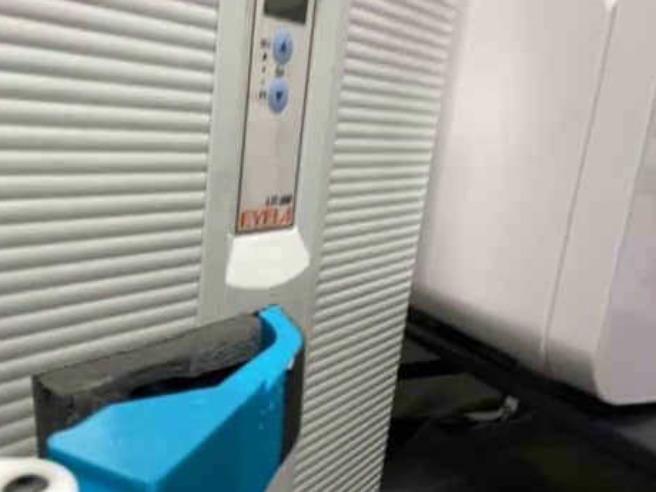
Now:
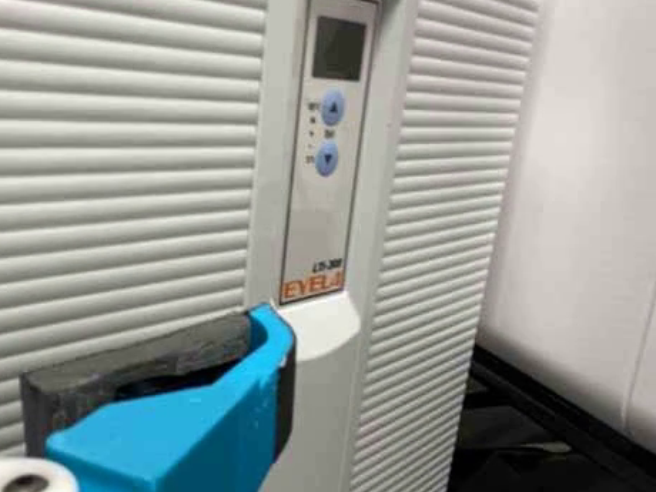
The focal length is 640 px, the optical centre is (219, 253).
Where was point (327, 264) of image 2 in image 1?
[278, 199]
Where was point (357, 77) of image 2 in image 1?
[303, 20]
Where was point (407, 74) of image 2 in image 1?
[347, 22]
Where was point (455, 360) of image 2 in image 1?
[392, 310]
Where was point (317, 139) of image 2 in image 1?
[268, 75]
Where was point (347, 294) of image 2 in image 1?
[297, 230]
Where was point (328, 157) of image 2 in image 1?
[279, 94]
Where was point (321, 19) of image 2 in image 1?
out of view
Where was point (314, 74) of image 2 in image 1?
[265, 13]
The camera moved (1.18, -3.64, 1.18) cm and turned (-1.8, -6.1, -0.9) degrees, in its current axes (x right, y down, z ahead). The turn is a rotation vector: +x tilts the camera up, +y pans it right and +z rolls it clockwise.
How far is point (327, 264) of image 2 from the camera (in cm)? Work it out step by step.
Same point in image 1: (278, 199)
Lens distortion: small
Corrected for the turn = (278, 199) rotated by (1.8, 6.1, 0.9) degrees = (349, 179)
Shift in y = 179 − 264 = -85 px
Pixels from centre = 179 − 253 = -74 px
Depth = (focal length × move down − pixels from centre × move ahead) ÷ shift = (640 × (-3.64) − (-74) × 1.18) ÷ (-85) = (-2329.6 − (-87.32)) ÷ (-85) = -2242.28 ÷ (-85) = 26.4 cm
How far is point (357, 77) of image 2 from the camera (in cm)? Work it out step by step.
Same point in image 1: (303, 20)
Lens distortion: small
Corrected for the turn = (303, 20) rotated by (1.8, 6.1, 0.9) degrees = (379, -6)
Shift in y = -6 − 77 = -83 px
Pixels from centre = -6 − 253 = -259 px
Depth = (focal length × move down − pixels from centre × move ahead) ÷ shift = (640 × (-3.64) − (-259) × 1.18) ÷ (-83) = (-2329.6 − (-305.62)) ÷ (-83) = -2023.98 ÷ (-83) = 24.4 cm
